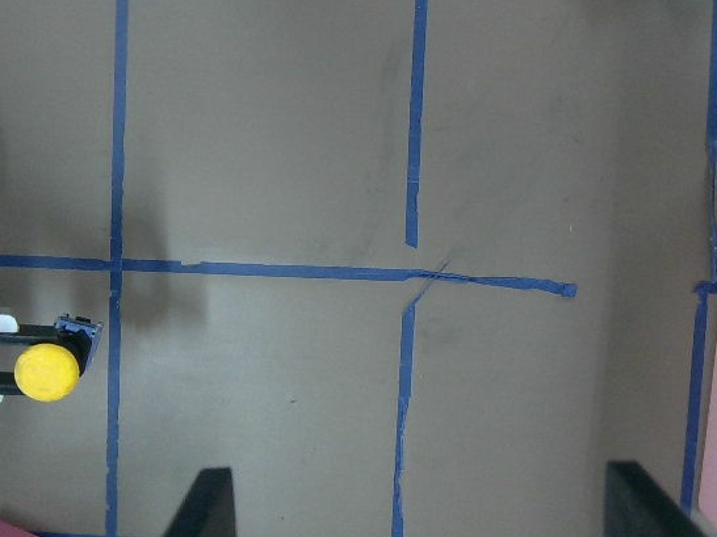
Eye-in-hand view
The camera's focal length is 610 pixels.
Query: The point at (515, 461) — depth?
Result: 50.2 centimetres
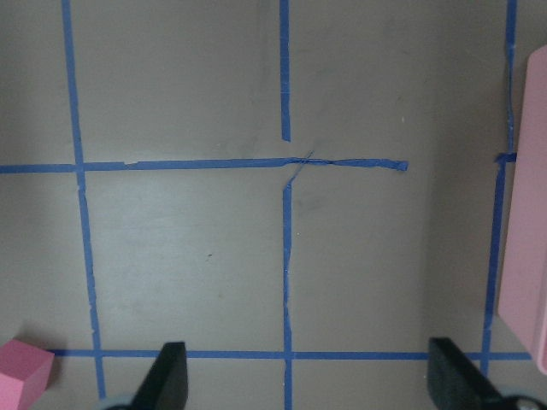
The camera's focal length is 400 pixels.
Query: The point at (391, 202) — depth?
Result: 44.9 centimetres
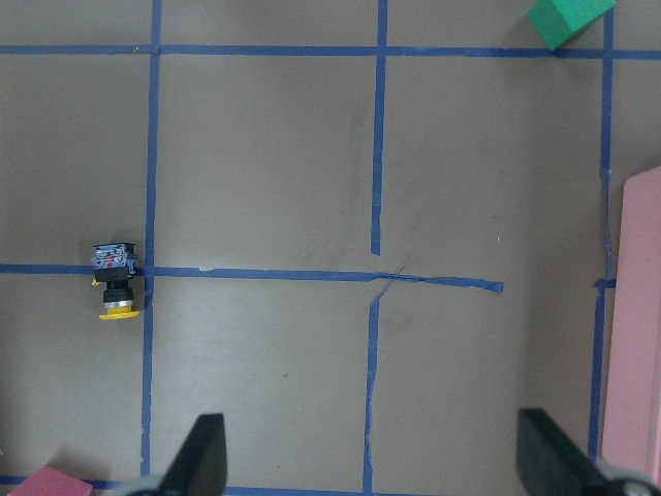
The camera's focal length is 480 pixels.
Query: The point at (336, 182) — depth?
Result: 50.6 centimetres
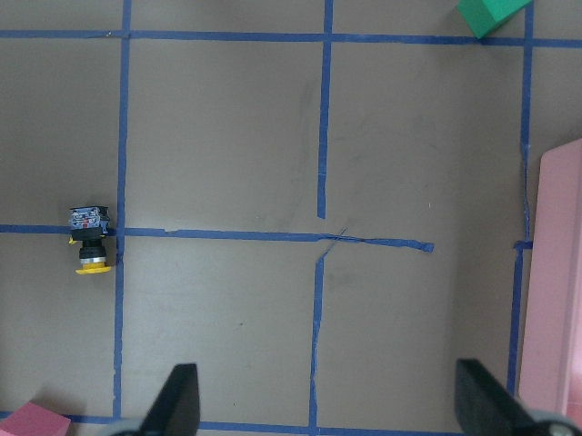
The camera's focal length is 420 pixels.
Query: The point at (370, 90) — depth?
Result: 49.7 centimetres
